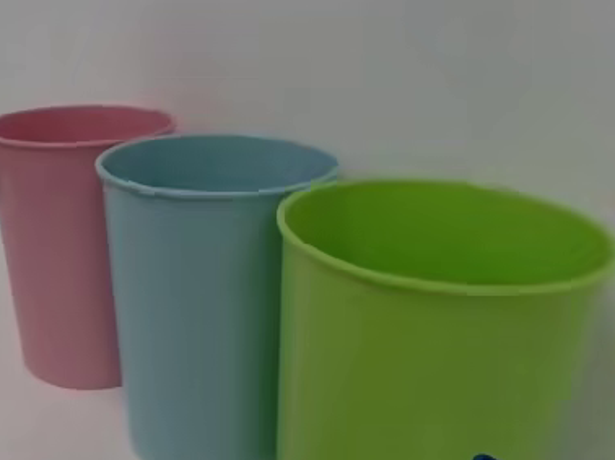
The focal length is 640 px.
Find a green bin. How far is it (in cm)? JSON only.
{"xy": [438, 410], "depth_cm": 28.5}
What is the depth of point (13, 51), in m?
0.770
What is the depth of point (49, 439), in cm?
51.3
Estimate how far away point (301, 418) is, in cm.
33.7
